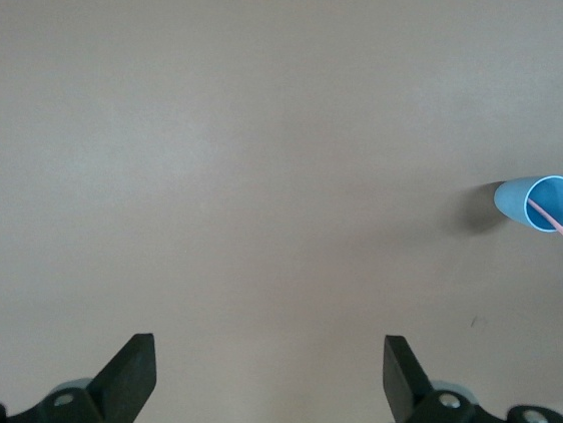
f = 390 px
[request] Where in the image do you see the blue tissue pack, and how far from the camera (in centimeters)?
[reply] I'd need a view that shows the blue tissue pack, and this one doesn't.
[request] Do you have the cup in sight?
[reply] Yes
